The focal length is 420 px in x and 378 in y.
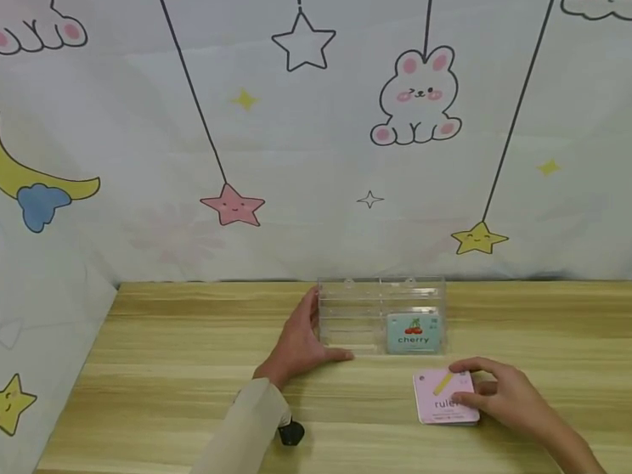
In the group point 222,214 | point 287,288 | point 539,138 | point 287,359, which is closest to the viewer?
point 539,138

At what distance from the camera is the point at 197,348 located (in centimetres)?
69.2

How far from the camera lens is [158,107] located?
52.1 cm

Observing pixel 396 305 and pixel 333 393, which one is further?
pixel 396 305

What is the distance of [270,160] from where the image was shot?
591mm

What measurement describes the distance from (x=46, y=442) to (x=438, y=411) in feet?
1.872

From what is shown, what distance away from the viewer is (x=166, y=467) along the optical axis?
56.4cm

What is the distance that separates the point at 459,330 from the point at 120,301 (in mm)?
611

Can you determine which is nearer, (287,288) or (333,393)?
(333,393)

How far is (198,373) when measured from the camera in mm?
660

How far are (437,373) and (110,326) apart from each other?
1.845ft

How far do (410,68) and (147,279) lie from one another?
0.624 metres

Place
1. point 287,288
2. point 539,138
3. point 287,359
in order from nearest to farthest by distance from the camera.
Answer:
1. point 539,138
2. point 287,359
3. point 287,288

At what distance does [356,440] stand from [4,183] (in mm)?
629

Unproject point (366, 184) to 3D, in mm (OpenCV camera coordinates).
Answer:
(75, -88, 623)

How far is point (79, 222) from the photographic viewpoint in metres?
0.675

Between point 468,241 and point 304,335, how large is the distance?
328 mm

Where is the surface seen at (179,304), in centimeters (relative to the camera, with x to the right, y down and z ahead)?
(-25.4, 13.9, 76.2)

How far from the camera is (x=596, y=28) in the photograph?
435 millimetres

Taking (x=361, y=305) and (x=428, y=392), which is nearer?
(x=428, y=392)

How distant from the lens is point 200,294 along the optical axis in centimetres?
77.8

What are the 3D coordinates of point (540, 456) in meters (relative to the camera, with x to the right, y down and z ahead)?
(0.296, 0.322, 0.573)

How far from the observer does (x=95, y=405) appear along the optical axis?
637 mm
